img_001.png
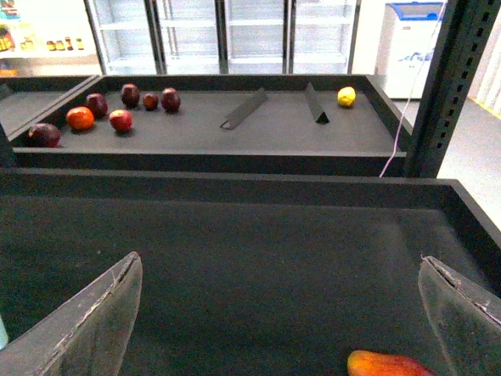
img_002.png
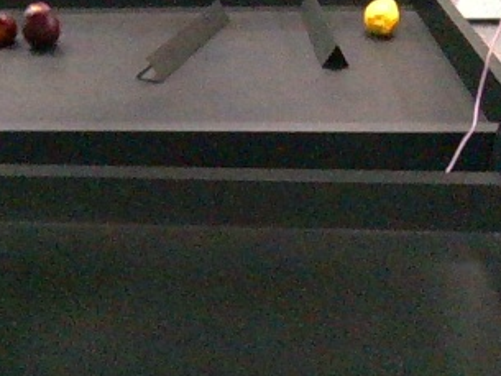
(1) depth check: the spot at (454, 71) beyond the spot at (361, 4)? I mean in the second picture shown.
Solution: Nope.
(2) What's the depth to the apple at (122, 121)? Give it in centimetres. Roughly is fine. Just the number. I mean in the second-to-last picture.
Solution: 113
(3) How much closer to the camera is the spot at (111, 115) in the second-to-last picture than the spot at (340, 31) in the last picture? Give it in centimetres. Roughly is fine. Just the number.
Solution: 21
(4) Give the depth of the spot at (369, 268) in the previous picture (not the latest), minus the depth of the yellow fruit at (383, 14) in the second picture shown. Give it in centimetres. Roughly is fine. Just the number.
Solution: -68
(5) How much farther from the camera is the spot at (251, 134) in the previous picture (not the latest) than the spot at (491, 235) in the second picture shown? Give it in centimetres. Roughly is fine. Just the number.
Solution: 30
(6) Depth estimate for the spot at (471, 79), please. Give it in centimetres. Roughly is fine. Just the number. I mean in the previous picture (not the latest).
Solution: 65
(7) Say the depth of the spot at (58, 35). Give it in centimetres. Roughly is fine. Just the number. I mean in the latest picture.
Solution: 127
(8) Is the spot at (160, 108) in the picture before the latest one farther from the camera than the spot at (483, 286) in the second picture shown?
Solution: Yep.
